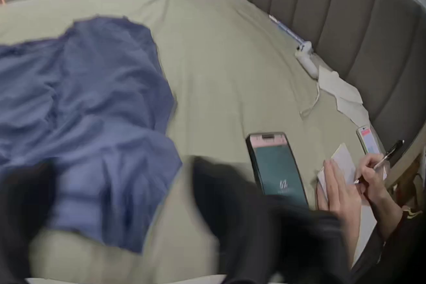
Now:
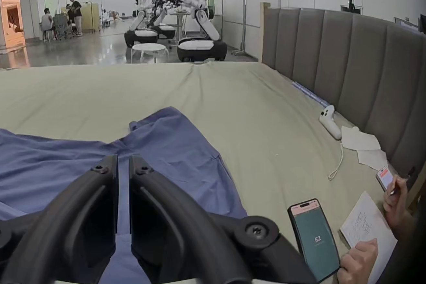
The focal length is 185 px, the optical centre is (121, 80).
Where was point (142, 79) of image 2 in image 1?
[106, 1]
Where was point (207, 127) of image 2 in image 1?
[162, 41]
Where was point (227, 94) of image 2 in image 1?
[193, 15]
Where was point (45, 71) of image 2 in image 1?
[11, 5]
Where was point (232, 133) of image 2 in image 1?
[190, 48]
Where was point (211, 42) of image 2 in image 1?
out of view
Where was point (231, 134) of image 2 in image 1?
[189, 49]
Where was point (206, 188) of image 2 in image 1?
[147, 97]
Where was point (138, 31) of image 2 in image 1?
out of view
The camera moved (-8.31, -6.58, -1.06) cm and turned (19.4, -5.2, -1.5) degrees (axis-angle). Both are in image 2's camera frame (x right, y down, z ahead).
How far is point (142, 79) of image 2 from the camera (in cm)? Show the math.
Match in image 1: (106, 1)
Lens distortion: too large to triangulate
Depth ≈ 82.8 cm
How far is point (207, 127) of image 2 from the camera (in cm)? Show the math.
Match in image 1: (162, 41)
Lens distortion: too large to triangulate
Depth ≈ 44.1 cm
